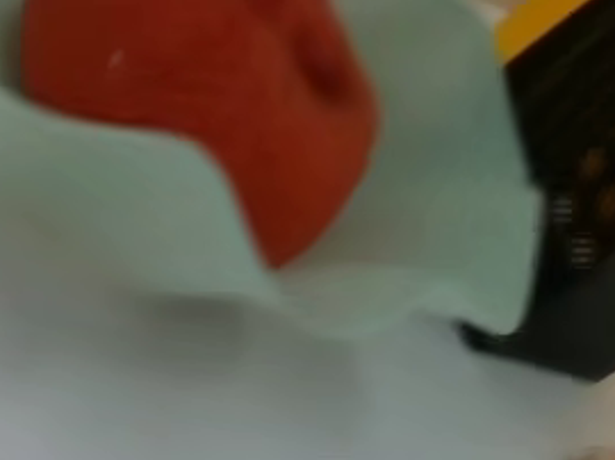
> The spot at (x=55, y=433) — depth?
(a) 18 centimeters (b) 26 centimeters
(b)
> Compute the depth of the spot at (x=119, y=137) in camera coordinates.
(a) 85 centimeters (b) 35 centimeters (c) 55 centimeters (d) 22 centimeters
(d)
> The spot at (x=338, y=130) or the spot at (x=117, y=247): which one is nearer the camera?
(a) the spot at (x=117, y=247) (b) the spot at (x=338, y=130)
(a)
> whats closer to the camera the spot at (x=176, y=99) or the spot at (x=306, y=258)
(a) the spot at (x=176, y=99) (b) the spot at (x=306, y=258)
(a)
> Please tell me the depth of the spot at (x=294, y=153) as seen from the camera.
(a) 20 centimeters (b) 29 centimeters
(b)
